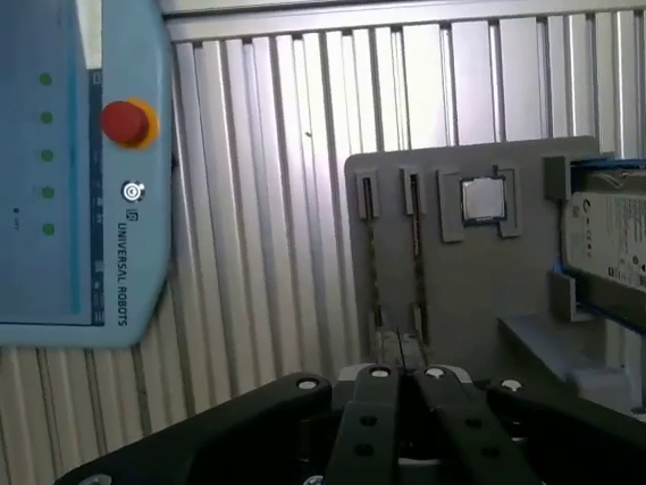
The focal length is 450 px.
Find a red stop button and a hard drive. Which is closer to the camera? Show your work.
Red stop button: pixel (125, 122), depth ≈ 30.7 cm
Hard drive: pixel (644, 234), depth ≈ 26.3 cm
Compare the depths: 26.3 < 30.7
Closer: hard drive
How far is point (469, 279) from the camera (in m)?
0.368
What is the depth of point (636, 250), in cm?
27.1
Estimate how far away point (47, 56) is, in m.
0.323
